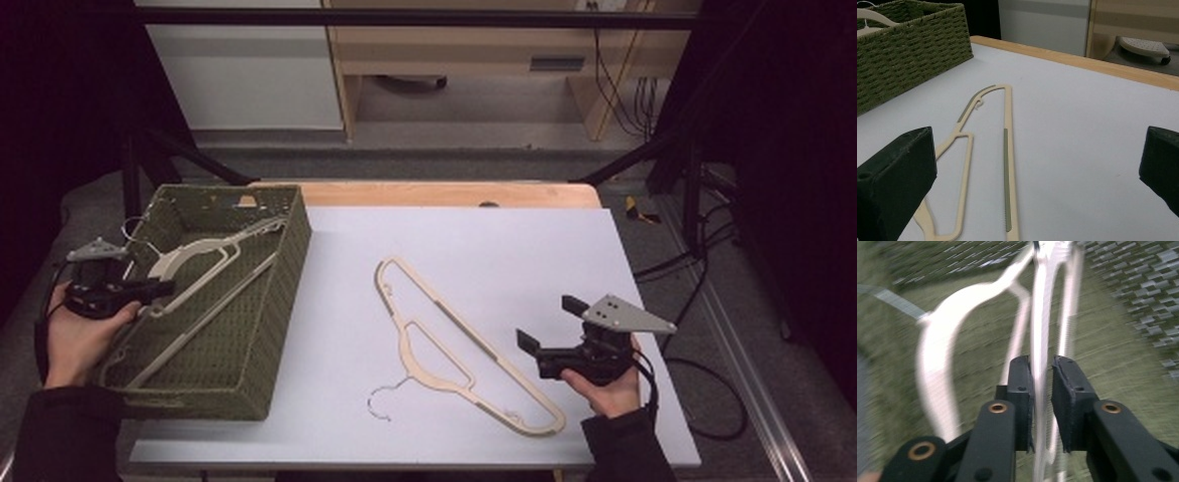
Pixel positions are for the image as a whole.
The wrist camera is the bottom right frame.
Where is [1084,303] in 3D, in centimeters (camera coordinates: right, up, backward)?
(8.0, 7.0, -26.2)

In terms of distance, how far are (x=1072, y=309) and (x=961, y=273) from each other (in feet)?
0.481

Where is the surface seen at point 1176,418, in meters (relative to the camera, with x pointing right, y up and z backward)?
(0.149, -0.053, -0.203)

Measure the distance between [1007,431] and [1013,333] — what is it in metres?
0.188

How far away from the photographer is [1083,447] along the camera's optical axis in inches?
2.97

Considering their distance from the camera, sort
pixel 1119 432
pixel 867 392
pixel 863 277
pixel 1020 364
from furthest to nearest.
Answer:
1. pixel 863 277
2. pixel 867 392
3. pixel 1020 364
4. pixel 1119 432

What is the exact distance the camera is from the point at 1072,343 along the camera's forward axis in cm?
23.7

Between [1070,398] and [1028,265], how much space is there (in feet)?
0.836

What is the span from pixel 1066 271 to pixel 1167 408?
0.646ft

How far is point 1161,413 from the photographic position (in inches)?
8.05

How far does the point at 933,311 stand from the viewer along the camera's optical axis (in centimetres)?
24.9

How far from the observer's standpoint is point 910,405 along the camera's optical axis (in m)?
0.200

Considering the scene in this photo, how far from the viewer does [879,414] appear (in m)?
0.137

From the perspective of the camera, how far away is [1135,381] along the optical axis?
8.62 inches

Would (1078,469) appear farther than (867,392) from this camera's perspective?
Yes

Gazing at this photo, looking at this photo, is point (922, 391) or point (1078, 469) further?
point (922, 391)

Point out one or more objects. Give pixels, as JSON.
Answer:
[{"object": "white hanger", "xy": [1041, 331]}]

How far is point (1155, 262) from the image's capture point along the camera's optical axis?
0.204m
